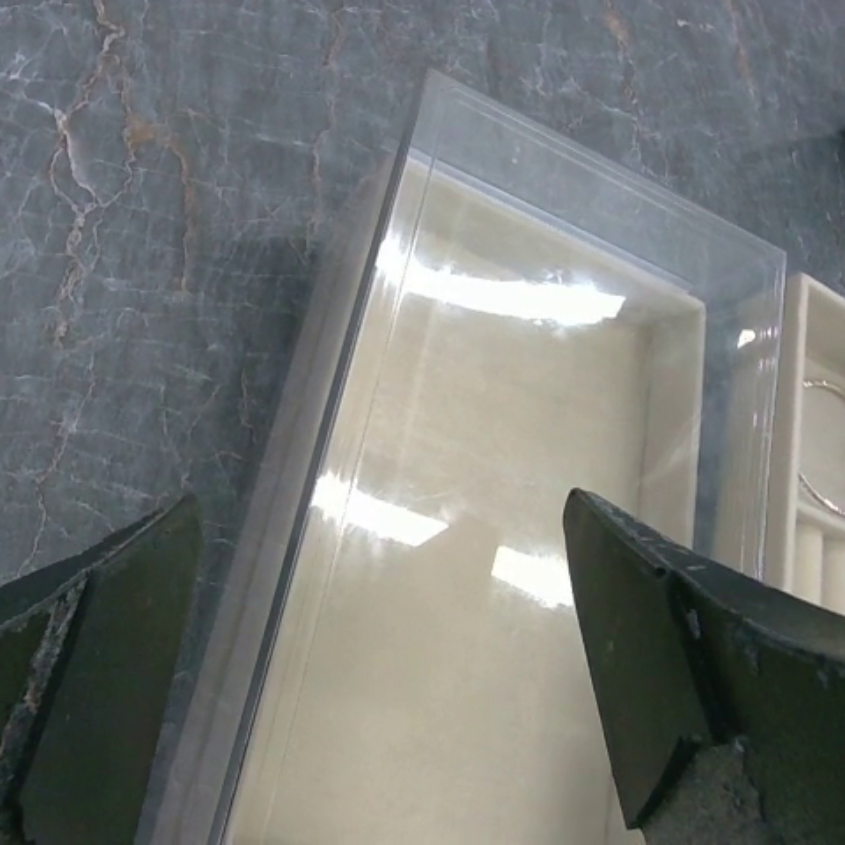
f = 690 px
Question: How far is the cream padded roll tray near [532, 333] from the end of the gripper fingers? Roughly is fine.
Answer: 13 centimetres.

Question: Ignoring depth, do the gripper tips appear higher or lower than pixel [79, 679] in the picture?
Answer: Higher.

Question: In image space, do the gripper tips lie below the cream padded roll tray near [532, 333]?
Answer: Yes.

